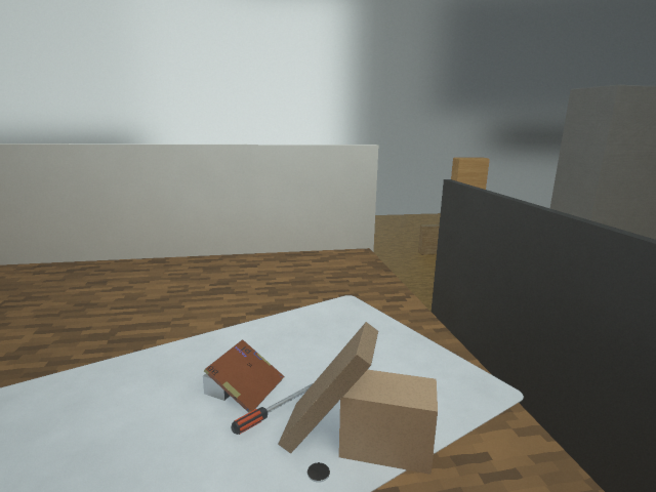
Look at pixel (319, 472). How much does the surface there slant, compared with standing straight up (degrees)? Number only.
90

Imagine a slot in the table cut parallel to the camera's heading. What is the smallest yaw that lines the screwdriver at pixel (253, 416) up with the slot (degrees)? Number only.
47

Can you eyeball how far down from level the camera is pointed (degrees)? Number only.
17

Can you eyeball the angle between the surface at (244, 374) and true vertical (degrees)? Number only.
58

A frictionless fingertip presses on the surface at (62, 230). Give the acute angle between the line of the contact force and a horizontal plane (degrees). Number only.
0

